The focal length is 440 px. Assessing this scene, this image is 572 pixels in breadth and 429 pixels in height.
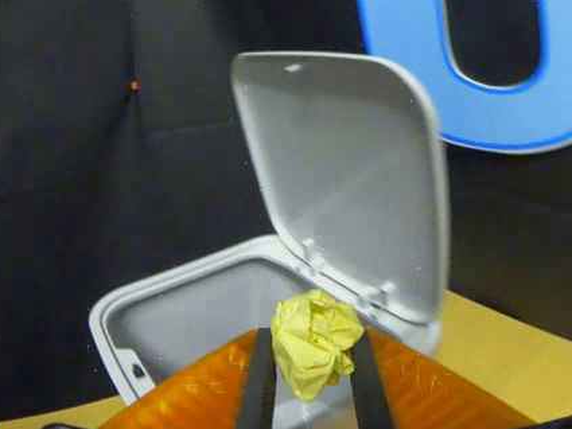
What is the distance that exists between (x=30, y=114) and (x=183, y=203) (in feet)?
1.209

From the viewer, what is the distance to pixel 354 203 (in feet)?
1.019

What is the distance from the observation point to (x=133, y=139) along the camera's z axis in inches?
31.16

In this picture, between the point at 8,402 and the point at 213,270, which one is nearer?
the point at 213,270

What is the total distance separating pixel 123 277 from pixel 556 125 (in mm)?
831

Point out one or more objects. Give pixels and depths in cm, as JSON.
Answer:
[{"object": "yellow crumpled paper ball", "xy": [312, 339], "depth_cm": 14.3}]

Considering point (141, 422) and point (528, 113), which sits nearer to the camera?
point (141, 422)

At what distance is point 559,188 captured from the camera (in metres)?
0.413

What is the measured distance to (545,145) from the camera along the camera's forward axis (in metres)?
0.393

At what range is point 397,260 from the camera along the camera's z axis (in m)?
0.295

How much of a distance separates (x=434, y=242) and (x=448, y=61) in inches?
11.67

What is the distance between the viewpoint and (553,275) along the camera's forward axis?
481 millimetres

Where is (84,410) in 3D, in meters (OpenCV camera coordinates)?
(-0.317, 0.369, 0.568)

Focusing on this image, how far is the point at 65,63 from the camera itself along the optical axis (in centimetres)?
63.9

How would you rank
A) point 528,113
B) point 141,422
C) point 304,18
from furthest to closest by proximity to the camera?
point 304,18, point 528,113, point 141,422

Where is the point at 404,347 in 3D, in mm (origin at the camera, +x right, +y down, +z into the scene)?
(38, 51, 133)

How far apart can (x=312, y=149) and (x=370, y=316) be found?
14.7 cm

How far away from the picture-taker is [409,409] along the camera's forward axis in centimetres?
9.7
